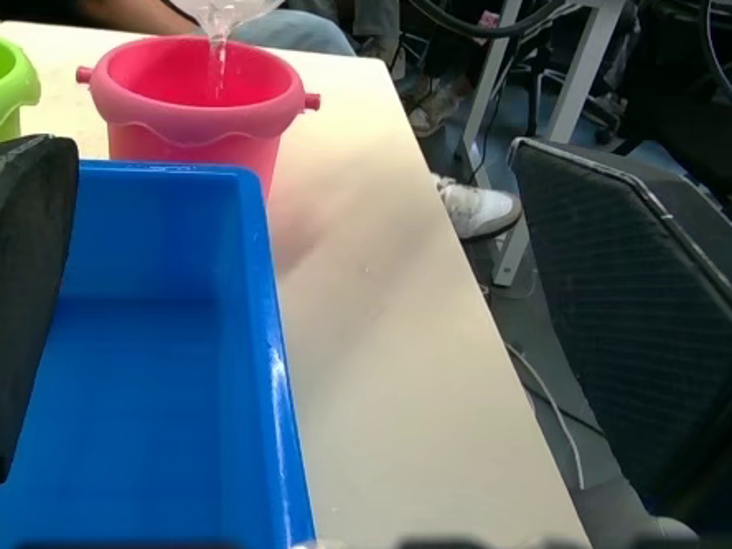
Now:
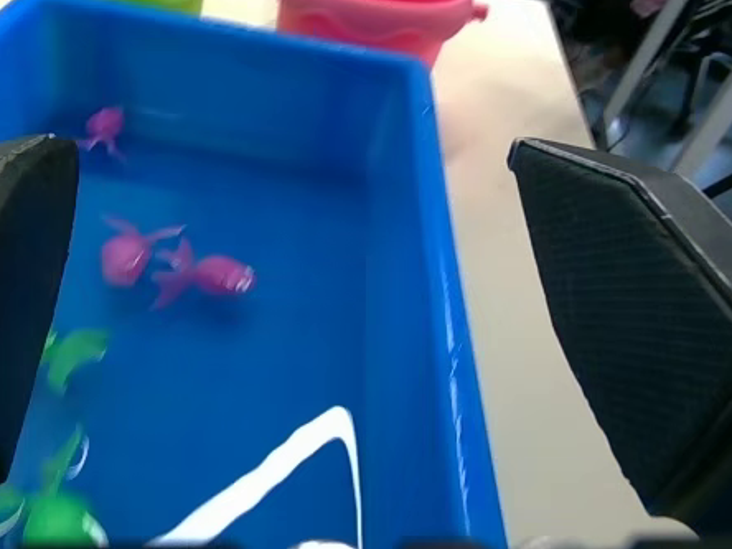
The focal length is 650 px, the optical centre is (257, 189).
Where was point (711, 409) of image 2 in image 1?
on the gripper
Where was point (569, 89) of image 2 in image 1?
[414, 152]
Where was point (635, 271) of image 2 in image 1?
on the gripper
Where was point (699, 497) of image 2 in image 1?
on the gripper
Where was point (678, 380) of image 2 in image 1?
on the gripper
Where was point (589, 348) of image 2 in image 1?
on the gripper
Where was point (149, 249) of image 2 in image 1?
out of view
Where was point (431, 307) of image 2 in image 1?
[268, 497]
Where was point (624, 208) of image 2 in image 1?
on the gripper
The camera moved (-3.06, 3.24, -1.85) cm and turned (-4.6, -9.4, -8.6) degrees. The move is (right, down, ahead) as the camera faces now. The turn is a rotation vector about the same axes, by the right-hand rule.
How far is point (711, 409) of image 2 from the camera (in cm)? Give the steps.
Same point in image 1: it moves with the camera, so can't triangulate
Depth ≈ 5.9 cm
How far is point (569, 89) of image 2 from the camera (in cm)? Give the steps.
Same point in image 1: (414, 152)
Lens distortion: small
Corrected for the turn = (414, 152) rotated by (4.6, 9.4, 8.6) degrees = (542, 130)
Shift in y = 130 - 89 = 41 px
Pixels from centre = 130 - 189 = -59 px
Depth = (focal length · move down - pixels from centre · move ahead) / shift = (650 · 3.24 - (-59) · (-1.85)) / 41 = (2106 - 109.15) / 41 = 1996.85 / 41 = 48.7 cm
